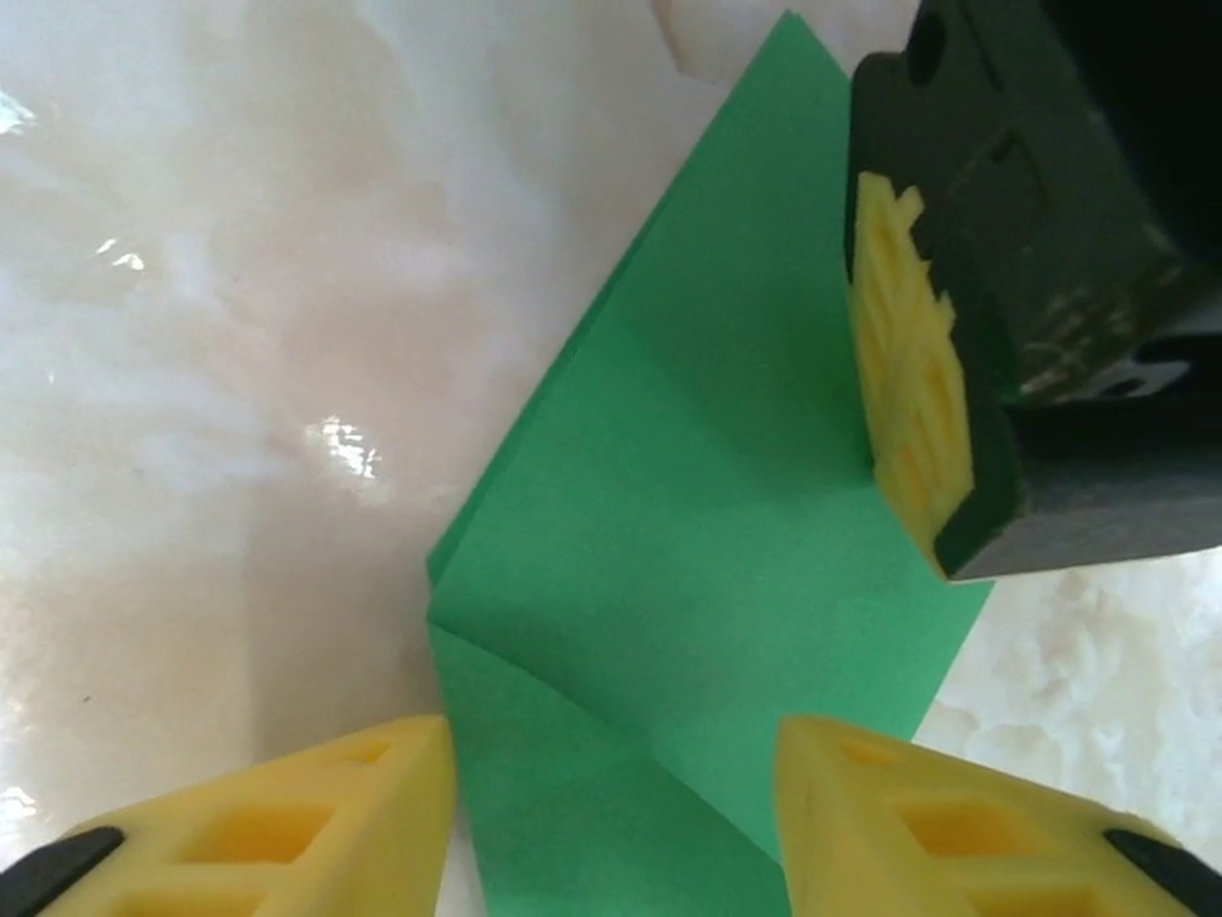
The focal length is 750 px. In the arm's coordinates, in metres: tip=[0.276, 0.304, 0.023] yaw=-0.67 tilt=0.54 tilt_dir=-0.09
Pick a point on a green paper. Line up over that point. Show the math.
Green paper: pixel (676, 568)
Spot straight below the gripper: (564, 697)
Error right in the image ≈ 0.018 m
Error up in the image ≈ 0.016 m
Image right, in the arm's axes = (cos(yaw), sin(yaw)) = (cos(-0.67), sin(-0.67)) = (0.784, -0.621)
Image up, in the arm's axes = (-sin(yaw), cos(yaw)) = (0.621, 0.784)
Move = error right × image right + error up × image up = 0.018 × (0.784, -0.621) + 0.016 × (0.621, 0.784) = (0.024, 0.001) m
Target = tip + move = (0.276, 0.304) + (0.024, 0.001) = (0.300, 0.305) m
Distance to move = √(0.024² + 0.001²) = 0.024 m
Lined up before the move (within 0.02 m)? 0.024 ≥ 0.02, so no
